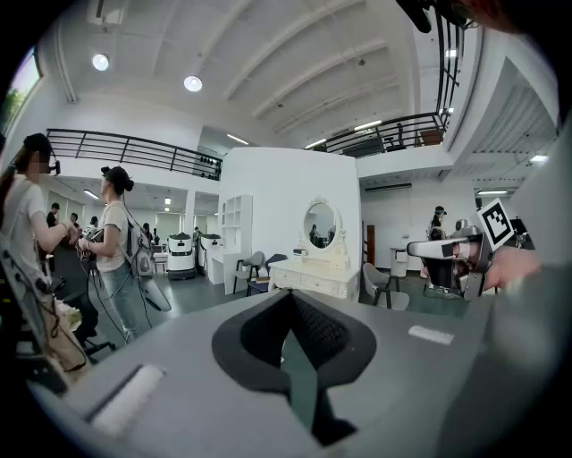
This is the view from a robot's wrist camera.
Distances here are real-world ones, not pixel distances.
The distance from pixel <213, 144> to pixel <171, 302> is 5.2 m.
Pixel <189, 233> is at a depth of 3.2 m.
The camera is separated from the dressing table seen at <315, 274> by 1.2 m.
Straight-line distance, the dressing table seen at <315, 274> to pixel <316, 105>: 5.7 m.
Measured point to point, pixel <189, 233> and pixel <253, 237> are 2.1 m apart.
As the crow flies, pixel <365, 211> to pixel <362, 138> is 2.0 m.
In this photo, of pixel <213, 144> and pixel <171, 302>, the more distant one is pixel <213, 144>.
